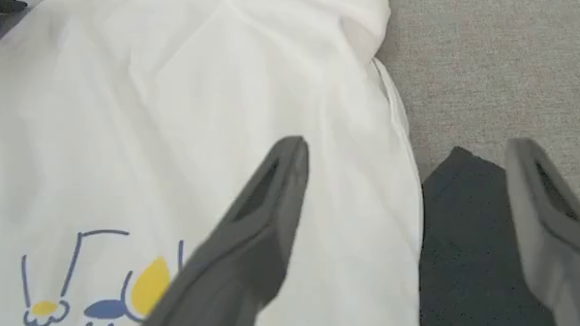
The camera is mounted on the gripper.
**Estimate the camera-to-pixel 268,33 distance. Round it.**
13in

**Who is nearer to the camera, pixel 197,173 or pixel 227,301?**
pixel 227,301

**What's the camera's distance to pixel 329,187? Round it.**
9in

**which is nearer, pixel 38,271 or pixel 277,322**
pixel 277,322

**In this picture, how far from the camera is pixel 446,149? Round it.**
9in

